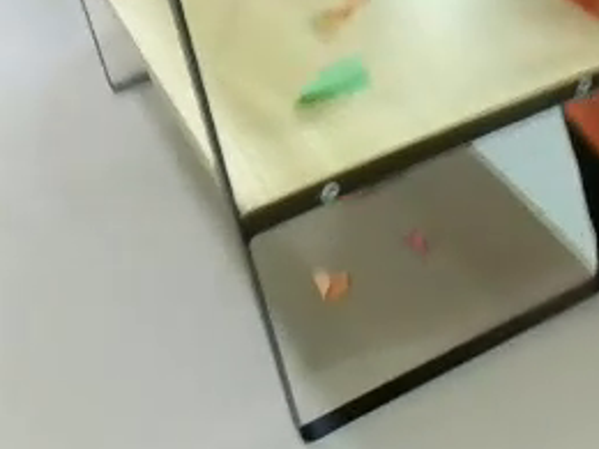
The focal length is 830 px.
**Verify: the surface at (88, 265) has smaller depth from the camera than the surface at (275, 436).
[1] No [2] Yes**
1

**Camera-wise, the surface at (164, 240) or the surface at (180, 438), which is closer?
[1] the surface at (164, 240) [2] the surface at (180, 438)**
2

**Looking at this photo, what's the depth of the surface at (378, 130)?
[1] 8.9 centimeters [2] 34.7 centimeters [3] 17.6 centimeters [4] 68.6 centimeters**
2

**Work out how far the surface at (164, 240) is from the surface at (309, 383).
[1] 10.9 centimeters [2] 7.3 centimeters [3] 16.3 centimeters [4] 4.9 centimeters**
3

